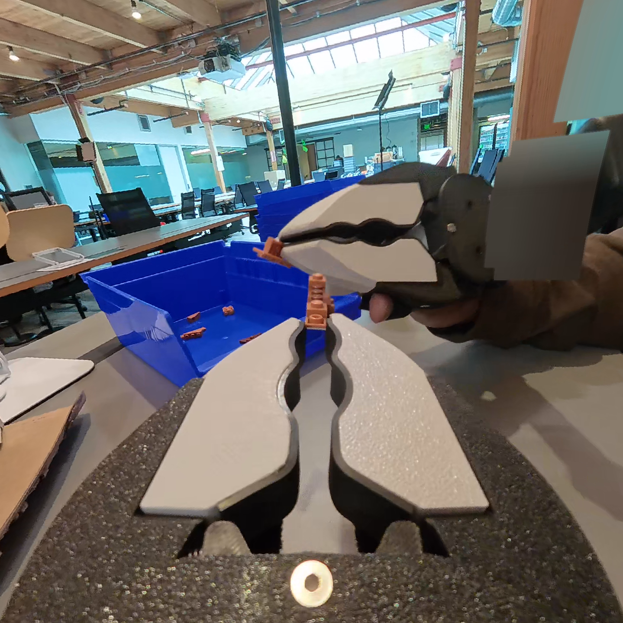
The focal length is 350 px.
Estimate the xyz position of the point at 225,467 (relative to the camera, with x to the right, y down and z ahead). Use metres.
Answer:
(-0.017, 0.033, 0.068)

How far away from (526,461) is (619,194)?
145mm

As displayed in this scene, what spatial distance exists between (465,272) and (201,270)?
44.3cm

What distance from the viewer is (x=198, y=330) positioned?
47.7 cm

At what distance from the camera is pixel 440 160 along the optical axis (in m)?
4.811

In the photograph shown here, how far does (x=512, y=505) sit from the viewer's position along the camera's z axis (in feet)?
0.195

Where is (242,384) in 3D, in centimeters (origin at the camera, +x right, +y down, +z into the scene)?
(-1.8, 2.1, 9.1)

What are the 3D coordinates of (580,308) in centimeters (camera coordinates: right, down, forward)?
(22.2, 0.1, 28.6)

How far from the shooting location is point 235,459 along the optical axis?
0.069m

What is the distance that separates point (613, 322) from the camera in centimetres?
29.1

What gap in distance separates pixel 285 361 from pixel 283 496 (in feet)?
0.130

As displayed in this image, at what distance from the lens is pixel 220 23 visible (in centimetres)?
539.3

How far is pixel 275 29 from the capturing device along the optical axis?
148.5cm

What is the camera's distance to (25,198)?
2.312 metres

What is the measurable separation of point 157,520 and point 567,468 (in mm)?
244

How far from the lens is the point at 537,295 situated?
284 mm
